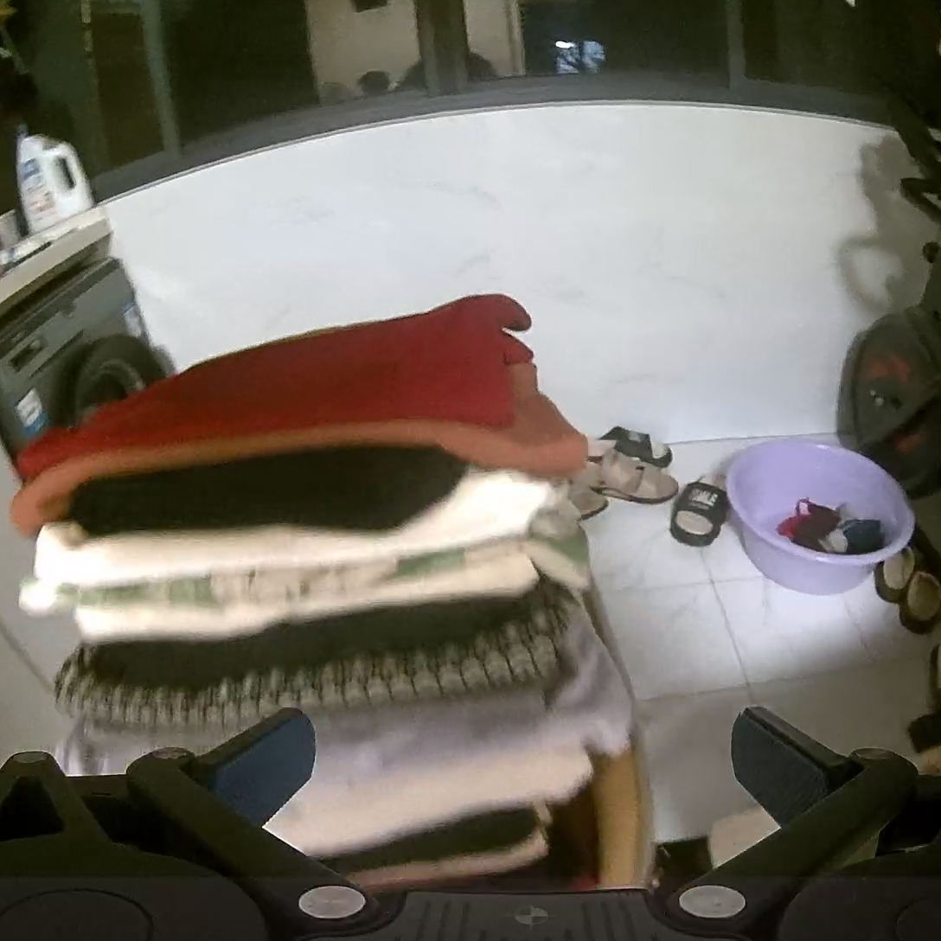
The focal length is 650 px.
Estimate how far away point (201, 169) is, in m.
1.271
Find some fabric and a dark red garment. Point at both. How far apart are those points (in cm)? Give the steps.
Fabric: pixel (359, 485), depth ≈ 43.4 cm
Dark red garment: pixel (435, 364), depth ≈ 45.9 cm
Gap across the image ≈ 10.4 cm
Depth gap = 45.9 - 43.4 = 2.5 cm
Distance = √(gap across the image² + depth gap²) = √(10.4² + 2.5²) = 10.7 cm
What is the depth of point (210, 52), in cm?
114.8
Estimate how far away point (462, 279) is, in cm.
152.2
